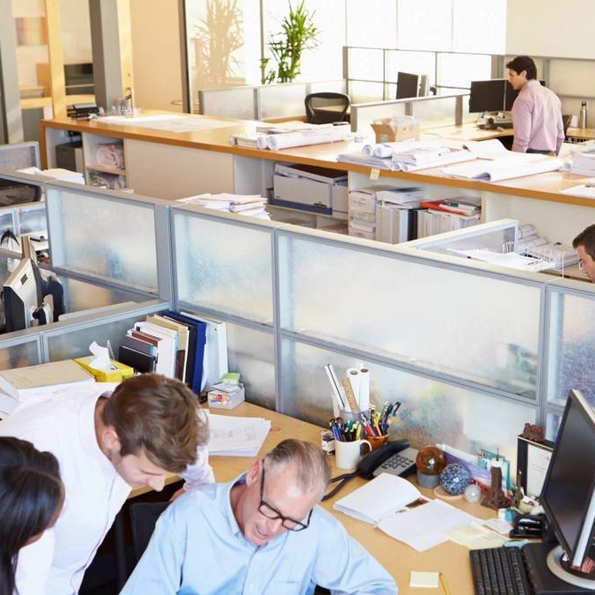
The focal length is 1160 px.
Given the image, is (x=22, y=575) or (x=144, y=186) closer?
(x=22, y=575)

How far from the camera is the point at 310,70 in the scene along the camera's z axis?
13.8 m

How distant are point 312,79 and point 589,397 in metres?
11.2

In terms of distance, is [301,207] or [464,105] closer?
[301,207]

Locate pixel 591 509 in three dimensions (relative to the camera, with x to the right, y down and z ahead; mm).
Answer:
(618, 447, 2387)

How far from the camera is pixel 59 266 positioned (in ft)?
15.0

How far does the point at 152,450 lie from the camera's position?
2.39 m

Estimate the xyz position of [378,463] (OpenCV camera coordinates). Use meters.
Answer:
(0.23, 0.47, 3.26)

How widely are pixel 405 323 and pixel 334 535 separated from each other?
921 millimetres

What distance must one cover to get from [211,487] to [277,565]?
22 cm

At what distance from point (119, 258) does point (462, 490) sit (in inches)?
67.7

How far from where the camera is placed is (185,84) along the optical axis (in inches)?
497

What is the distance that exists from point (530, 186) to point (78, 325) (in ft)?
9.70

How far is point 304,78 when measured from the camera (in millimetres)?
13525

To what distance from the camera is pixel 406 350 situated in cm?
333

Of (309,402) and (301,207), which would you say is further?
(301,207)

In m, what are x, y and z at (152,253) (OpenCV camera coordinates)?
(-0.50, -0.15, 4.10)

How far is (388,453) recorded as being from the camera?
129 inches

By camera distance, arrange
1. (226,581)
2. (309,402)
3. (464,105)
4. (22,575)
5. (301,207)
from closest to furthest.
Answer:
(22,575)
(226,581)
(309,402)
(301,207)
(464,105)

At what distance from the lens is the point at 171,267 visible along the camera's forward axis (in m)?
4.03

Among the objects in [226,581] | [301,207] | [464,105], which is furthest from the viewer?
[464,105]

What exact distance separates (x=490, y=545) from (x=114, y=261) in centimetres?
200

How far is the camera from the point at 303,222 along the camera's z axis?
7218 mm
